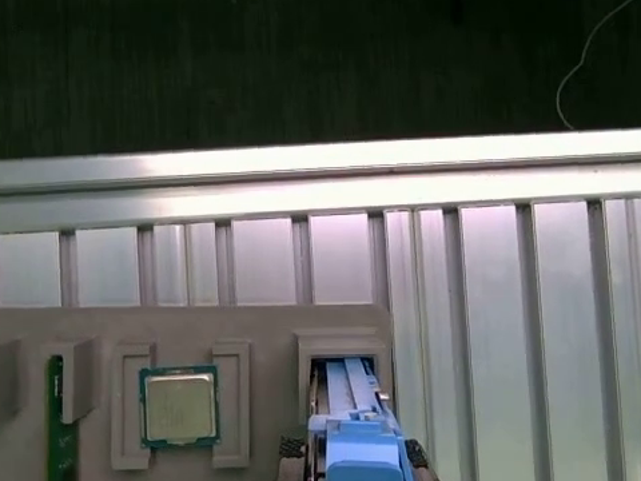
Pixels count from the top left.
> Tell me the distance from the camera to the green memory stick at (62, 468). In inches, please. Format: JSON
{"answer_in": 9.5}
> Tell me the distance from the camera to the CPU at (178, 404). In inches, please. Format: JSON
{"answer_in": 9.8}
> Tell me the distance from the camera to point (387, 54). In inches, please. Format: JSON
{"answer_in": 43.7}
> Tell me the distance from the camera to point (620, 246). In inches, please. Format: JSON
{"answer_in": 11.2}
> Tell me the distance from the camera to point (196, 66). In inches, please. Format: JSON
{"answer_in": 42.6}
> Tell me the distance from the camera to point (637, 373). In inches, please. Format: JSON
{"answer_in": 11.0}
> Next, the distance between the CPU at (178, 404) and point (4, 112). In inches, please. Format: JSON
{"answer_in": 41.2}
